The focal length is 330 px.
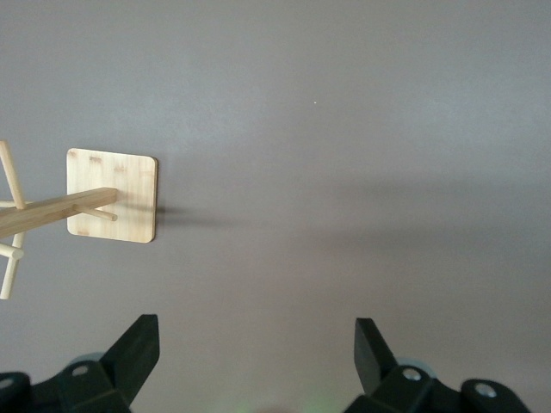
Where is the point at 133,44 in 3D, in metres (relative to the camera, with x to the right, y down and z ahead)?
(-0.248, -0.285, 0.568)

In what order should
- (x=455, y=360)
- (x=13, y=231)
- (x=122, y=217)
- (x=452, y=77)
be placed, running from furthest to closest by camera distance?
(x=455, y=360) → (x=122, y=217) → (x=452, y=77) → (x=13, y=231)

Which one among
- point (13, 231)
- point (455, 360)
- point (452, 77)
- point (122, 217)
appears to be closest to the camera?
point (13, 231)

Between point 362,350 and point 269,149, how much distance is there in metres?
0.488

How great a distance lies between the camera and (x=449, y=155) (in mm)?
586

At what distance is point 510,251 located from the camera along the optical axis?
24.15 inches

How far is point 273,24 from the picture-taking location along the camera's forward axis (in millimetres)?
556

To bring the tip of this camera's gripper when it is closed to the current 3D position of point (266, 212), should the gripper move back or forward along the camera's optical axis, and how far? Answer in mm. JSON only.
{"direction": "forward", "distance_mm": 450}

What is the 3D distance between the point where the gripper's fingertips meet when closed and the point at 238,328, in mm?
527

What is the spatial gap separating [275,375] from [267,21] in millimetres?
664

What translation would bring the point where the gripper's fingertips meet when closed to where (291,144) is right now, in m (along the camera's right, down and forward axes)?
(0.034, -0.178, 0.427)

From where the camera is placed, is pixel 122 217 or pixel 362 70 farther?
pixel 122 217

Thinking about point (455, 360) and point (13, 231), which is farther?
point (455, 360)

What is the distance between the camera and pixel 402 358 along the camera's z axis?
25.85 inches

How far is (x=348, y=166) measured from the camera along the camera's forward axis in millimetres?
595

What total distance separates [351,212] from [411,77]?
0.252m

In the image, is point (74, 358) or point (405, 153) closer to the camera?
point (405, 153)

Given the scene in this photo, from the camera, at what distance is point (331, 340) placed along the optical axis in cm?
65.6

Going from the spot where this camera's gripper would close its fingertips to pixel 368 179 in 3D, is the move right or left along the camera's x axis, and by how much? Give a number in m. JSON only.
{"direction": "right", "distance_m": 0.171}

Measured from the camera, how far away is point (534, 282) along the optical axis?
24.51 inches

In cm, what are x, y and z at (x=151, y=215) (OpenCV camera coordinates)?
(-23.4, 1.0, 61.2)

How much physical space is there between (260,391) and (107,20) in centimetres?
75.2

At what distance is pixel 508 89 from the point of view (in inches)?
22.18

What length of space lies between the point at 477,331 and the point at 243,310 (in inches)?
18.01

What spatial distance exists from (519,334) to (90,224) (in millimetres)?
845

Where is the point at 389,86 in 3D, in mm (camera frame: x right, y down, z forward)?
(191, -212, 569)

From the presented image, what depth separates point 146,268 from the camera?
0.641 meters
